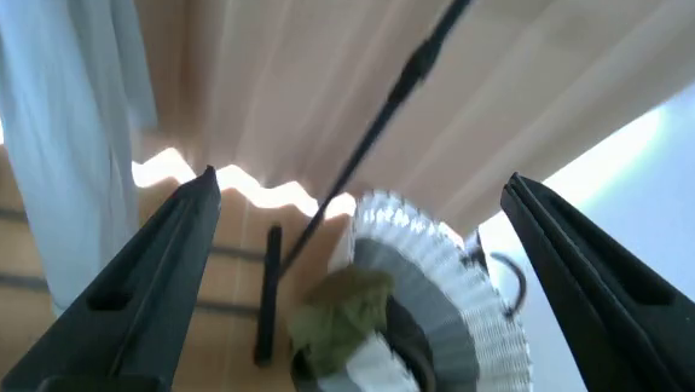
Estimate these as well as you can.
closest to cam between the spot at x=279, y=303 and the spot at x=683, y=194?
The closer one is the spot at x=683, y=194.
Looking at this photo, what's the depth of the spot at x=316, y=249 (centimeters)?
About 119.7 centimetres from the camera.
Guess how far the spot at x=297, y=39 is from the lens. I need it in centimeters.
I'd say 80.7 centimetres.
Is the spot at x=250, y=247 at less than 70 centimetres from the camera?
Nope.
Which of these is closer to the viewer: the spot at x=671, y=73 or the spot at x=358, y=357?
Going with the spot at x=358, y=357.
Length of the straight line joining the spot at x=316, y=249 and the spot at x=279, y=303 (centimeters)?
Close to 20.7 centimetres.
